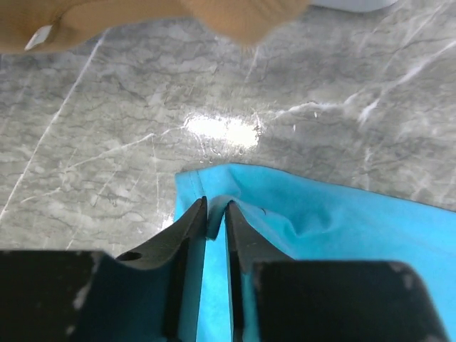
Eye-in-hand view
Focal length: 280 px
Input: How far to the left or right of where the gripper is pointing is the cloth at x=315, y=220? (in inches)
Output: right by 3.0in
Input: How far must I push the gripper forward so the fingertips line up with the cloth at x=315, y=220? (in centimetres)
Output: 2.9cm
